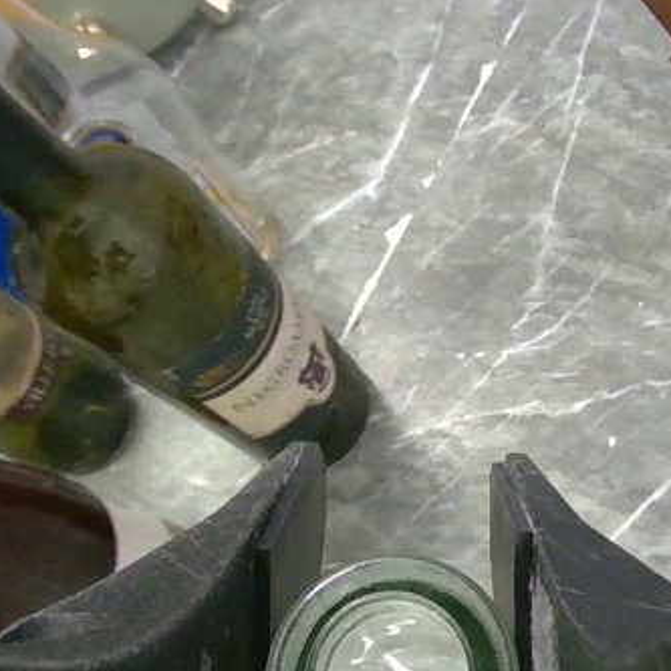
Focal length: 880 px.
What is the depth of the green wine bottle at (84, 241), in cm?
30.1
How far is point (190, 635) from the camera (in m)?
0.073
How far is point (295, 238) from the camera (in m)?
0.529
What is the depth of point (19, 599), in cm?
31.8
